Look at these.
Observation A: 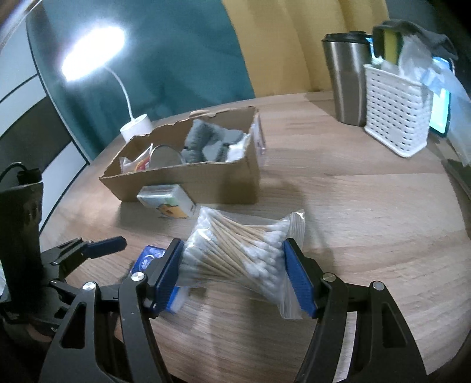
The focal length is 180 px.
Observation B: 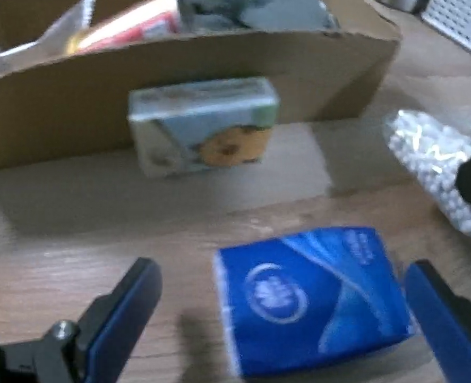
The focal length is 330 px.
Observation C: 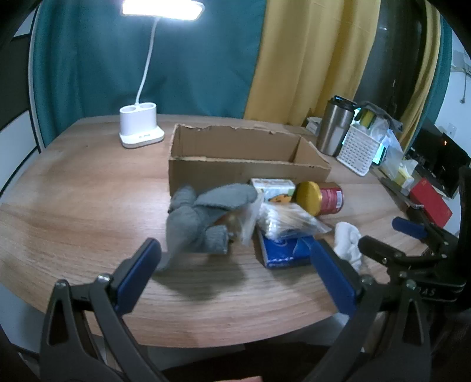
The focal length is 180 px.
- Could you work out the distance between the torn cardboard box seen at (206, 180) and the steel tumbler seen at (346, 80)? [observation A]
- From the torn cardboard box seen at (206, 180) to the steel tumbler seen at (346, 80) it is 10.4 inches.
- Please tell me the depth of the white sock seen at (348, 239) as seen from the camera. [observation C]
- The camera's distance to the white sock seen at (348, 239) comes out to 8.1 inches.
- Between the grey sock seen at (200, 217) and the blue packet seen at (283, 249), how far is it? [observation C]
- In the real scene, the blue packet seen at (283, 249) and the grey sock seen at (200, 217) are separated by 4.0 inches, point to point.
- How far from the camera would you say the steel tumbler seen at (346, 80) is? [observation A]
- The steel tumbler seen at (346, 80) appears at a camera distance of 8.0 inches.
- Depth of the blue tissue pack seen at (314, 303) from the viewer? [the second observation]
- The depth of the blue tissue pack seen at (314, 303) is 4.4 inches.
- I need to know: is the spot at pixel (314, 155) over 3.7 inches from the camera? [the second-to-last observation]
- Yes
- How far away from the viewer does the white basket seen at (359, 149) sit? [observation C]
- The white basket seen at (359, 149) appears at a camera distance of 15.4 inches.
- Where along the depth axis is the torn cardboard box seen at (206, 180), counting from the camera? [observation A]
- Seen from the camera, the torn cardboard box seen at (206, 180) lies at a depth of 7.5 inches.
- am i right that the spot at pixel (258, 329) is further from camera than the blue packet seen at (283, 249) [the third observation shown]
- No
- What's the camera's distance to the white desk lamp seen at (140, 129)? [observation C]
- As far as I can tell, the white desk lamp seen at (140, 129) is 14.1 inches from the camera.
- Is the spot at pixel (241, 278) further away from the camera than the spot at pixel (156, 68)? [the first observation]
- No
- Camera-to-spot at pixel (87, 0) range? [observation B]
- Relative to the camera, the spot at pixel (87, 0) sits at a depth of 5.7 inches.
